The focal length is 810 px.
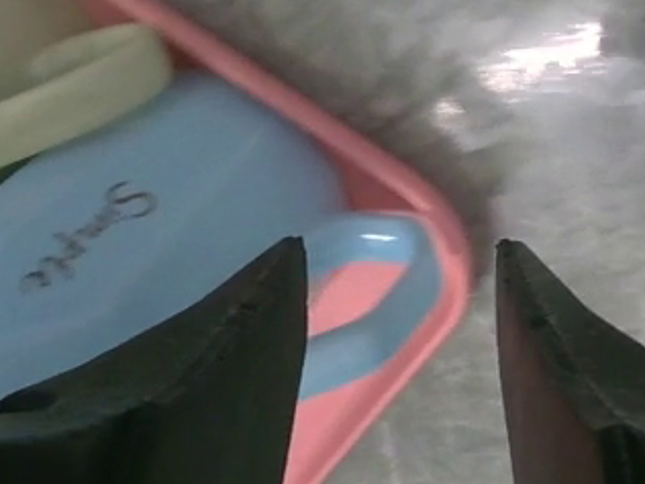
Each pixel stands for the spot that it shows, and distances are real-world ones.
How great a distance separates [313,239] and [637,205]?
83 millimetres

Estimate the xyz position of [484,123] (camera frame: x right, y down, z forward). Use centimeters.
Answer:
(4.1, -3.0, 19.8)

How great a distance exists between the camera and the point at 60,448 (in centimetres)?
5.6

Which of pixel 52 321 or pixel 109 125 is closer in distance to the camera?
pixel 52 321

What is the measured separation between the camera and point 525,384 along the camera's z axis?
92 mm

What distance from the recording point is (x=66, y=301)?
170 millimetres

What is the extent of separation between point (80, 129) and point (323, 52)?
0.204ft

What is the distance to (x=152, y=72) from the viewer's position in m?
0.199

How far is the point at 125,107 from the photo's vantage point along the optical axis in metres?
0.196

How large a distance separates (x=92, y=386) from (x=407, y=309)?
0.111 m

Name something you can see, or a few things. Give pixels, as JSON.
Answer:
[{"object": "handle", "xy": [374, 288]}]

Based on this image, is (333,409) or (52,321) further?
(333,409)

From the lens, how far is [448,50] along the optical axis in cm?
19.0

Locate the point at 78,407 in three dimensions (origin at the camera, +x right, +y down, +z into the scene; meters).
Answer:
(-0.022, 0.015, 0.077)

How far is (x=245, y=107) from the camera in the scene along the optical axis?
214mm

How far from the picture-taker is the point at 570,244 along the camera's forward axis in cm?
20.8

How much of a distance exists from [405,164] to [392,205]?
0.040 feet
